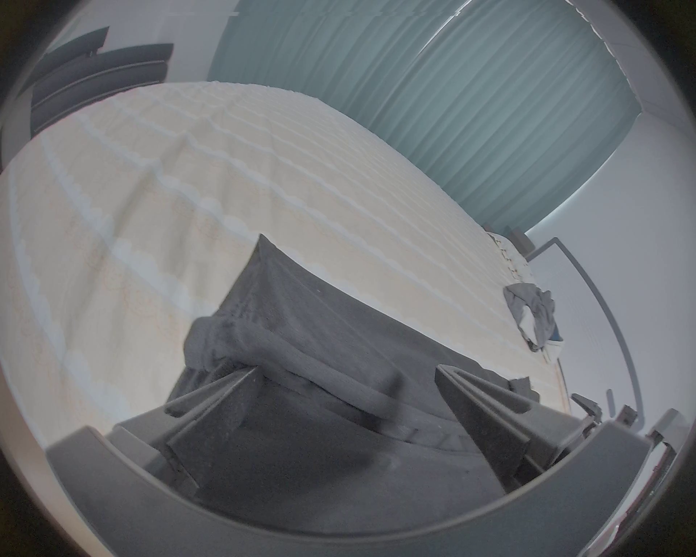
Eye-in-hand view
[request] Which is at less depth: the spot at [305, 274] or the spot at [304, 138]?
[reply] The spot at [305, 274]
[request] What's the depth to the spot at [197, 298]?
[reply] 10.1 cm
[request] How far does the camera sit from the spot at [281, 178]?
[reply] 21.3 cm
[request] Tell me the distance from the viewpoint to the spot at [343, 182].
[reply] 29.5 cm
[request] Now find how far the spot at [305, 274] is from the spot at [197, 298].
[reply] 8.1 cm
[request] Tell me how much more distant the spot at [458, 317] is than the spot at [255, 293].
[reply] 13.8 cm
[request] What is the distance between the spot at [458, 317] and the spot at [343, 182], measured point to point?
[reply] 28.4 cm
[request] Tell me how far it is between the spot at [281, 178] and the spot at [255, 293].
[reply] 16.5 cm
